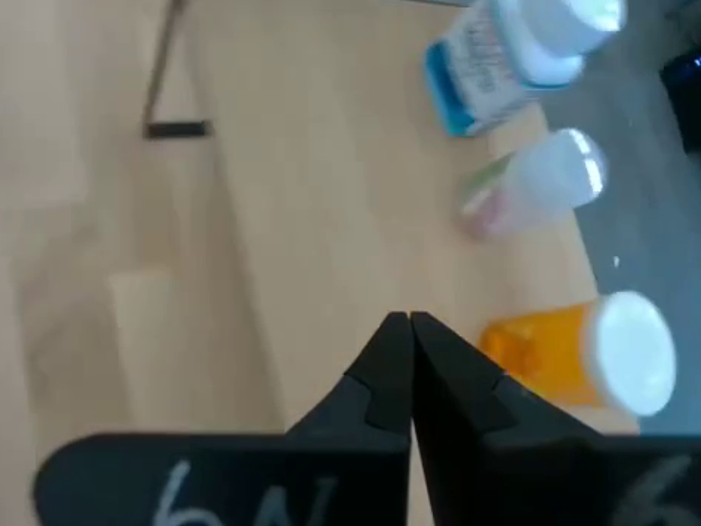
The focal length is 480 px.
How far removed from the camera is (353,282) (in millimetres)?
202

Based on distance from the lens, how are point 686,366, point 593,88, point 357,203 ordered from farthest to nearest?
point 593,88 > point 686,366 > point 357,203

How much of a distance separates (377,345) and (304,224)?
0.12 meters

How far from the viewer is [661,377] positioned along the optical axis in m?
0.18

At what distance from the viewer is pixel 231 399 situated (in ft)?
1.03

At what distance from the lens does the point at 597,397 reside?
0.571ft

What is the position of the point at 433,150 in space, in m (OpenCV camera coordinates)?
(0.042, -0.057, 0.239)

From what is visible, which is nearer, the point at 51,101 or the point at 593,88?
the point at 51,101

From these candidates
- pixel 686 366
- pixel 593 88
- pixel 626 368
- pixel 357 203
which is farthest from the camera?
pixel 593 88

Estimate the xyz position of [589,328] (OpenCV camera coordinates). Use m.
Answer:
(0.088, 0.024, 0.175)

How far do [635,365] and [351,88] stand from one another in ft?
0.55

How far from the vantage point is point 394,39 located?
0.24m

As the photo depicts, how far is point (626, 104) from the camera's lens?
88.65 inches

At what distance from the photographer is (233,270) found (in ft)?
1.09

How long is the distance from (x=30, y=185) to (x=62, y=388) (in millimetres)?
122

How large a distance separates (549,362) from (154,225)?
0.25 m

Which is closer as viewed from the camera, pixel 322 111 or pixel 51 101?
pixel 322 111

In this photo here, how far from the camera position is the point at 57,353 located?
274 millimetres

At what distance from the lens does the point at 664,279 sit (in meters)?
2.08

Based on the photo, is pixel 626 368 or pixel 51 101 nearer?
pixel 626 368

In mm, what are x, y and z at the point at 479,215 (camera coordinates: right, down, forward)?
(61, -23, 227)

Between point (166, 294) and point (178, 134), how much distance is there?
11.3cm

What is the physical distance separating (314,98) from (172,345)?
18.3 centimetres
